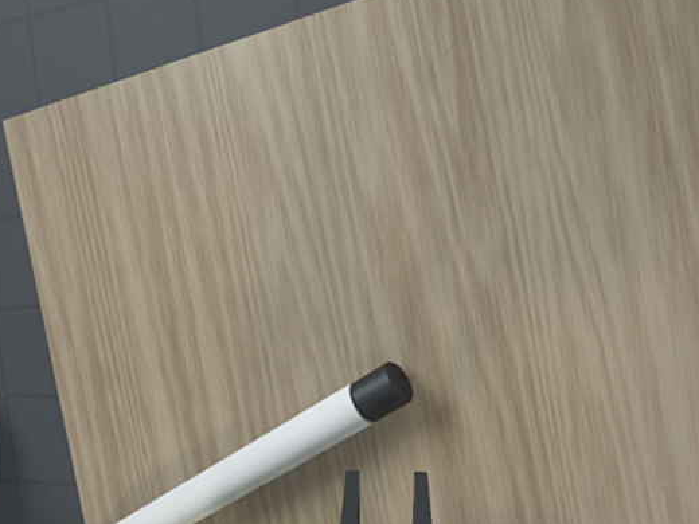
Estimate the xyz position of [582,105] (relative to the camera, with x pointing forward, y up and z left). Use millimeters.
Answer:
(146, 41, -61)

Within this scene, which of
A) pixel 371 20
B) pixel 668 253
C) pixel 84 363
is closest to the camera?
pixel 668 253

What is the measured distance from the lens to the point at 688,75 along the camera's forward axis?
0.137m

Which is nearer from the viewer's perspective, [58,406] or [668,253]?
[668,253]

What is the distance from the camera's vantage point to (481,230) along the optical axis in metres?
0.156

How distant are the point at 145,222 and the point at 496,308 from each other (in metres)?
0.120

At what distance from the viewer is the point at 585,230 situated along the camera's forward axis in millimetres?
147

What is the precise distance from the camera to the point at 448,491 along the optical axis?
6.43 inches

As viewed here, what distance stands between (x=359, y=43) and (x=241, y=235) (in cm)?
6.9

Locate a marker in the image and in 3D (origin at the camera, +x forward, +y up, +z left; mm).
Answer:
(258, 462), at (169, -61, 28)

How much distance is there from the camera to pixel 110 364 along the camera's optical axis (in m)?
0.202

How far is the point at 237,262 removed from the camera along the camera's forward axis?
7.18 inches

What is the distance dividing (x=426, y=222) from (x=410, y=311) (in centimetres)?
2.6

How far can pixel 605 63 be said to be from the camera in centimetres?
14.3

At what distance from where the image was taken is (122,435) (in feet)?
0.664

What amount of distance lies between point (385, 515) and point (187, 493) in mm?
64

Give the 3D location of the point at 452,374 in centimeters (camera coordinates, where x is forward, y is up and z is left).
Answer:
(16.1, -3.3, -3.0)
